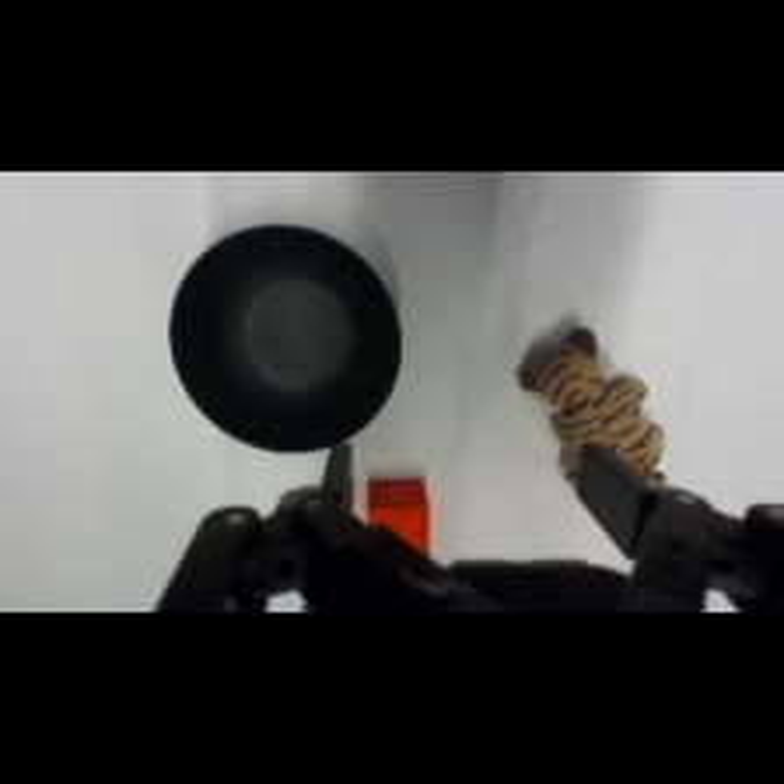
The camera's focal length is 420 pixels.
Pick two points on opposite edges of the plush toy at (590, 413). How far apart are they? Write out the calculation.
Physical span: about 9.2 cm
Edge pixels: (554, 431), (645, 387)
Apparent span = sqrt((645 - 554)^2 + (431 - 387)^2) = 101 px
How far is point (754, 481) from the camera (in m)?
0.435
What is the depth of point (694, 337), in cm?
38.9
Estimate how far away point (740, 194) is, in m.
0.355
